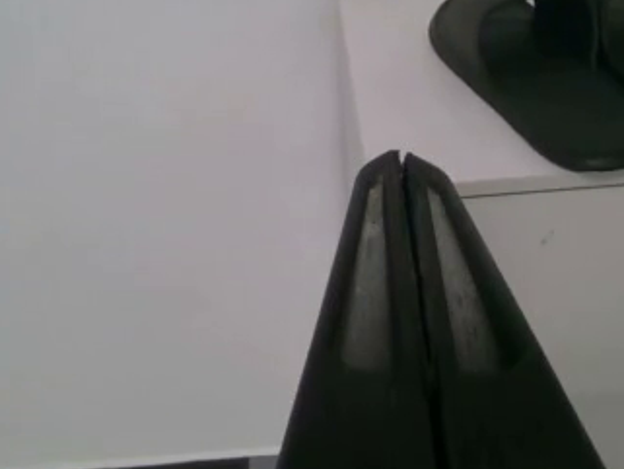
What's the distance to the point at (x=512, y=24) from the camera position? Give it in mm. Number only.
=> 381
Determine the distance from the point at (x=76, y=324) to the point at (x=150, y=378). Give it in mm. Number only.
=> 117
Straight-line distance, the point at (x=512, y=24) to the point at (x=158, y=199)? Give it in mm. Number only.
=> 372
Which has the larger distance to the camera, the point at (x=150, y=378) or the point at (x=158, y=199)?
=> point at (x=150, y=378)
